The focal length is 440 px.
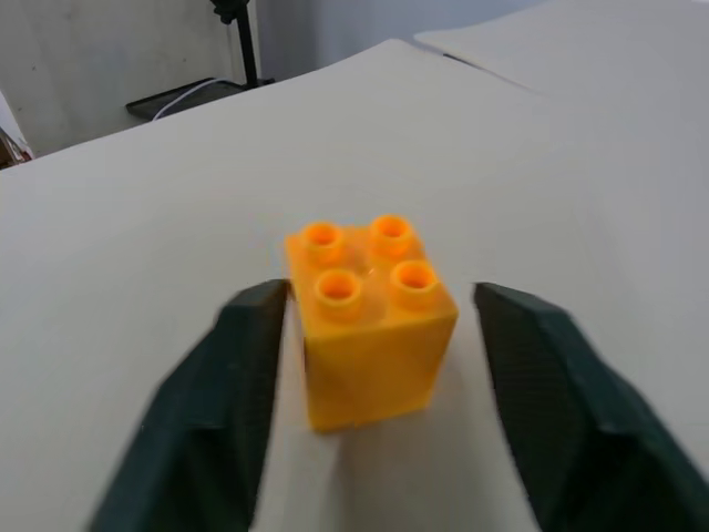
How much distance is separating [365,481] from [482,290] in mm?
51

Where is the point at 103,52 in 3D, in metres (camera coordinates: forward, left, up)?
(0.787, 0.458, 0.393)

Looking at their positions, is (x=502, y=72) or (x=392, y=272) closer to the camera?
(x=392, y=272)

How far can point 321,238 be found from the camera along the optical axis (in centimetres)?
10.6

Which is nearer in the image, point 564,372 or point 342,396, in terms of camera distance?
point 564,372

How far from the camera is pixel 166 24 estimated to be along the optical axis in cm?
79.5

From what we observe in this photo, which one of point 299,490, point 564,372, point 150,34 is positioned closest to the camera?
point 564,372

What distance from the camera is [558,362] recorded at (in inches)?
2.72

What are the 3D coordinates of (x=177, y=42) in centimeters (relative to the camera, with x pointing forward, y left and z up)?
(81.3, 33.3, 42.4)

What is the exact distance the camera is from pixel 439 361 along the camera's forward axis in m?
0.093

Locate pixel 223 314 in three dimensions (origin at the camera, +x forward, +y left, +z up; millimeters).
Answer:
(81, 24, -9)

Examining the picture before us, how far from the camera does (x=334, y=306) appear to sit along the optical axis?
0.083 m

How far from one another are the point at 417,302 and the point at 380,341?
0.011 metres

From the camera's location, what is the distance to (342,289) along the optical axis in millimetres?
94

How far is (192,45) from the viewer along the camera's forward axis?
0.822m

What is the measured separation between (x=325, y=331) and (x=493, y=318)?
0.040 m

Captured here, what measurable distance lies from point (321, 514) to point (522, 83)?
0.853 feet

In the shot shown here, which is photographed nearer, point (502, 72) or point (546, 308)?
point (546, 308)

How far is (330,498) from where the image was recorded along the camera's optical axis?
9.2 cm

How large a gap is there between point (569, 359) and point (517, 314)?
19mm

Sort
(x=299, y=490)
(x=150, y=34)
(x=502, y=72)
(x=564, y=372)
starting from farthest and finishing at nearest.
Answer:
(x=150, y=34), (x=502, y=72), (x=299, y=490), (x=564, y=372)

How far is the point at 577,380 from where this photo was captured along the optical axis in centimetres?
6.5

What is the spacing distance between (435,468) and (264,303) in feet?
0.170
